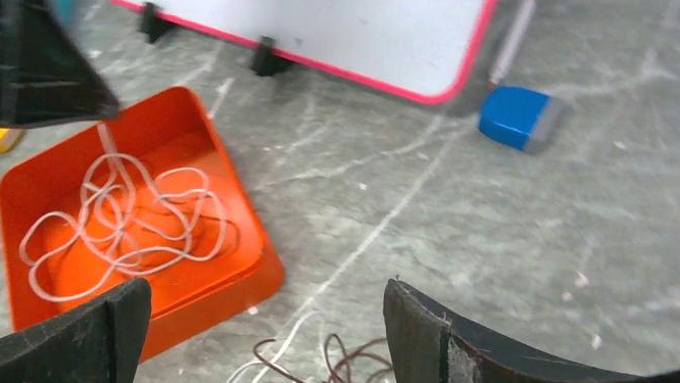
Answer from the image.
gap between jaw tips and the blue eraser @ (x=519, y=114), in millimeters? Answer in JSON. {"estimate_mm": 280}
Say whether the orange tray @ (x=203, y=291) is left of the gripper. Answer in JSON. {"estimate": true}
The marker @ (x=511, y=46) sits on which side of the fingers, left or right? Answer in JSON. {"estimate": "right"}
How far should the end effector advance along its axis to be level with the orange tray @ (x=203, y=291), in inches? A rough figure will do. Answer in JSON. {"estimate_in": 3}
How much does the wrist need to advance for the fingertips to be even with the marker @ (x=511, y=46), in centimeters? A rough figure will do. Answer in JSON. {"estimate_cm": 28}
